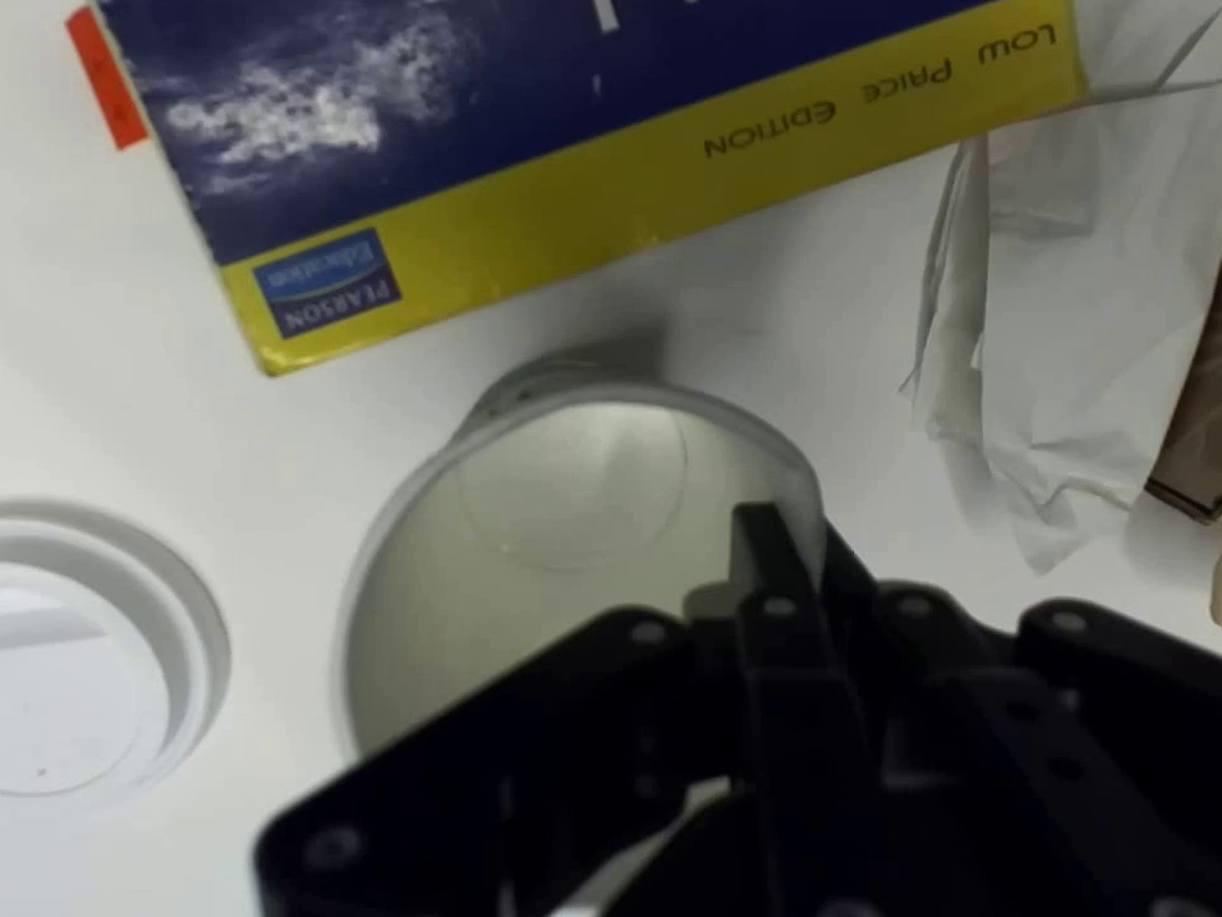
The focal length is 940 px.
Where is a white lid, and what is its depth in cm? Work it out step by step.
Location: (42, 637)
Endpoints: (31, 798), (55, 506)
Size in pixels = sqrt((55 - 31)^2 + (798 - 506)^2) = 293 px
True size ≈ 8.1 cm
Distance from the camera = focal length * true size / size in pixels = 940 * 8.1 / 293 = 26.0 cm
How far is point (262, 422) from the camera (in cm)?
24.3
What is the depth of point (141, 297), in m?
0.229
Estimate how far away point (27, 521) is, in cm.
24.3
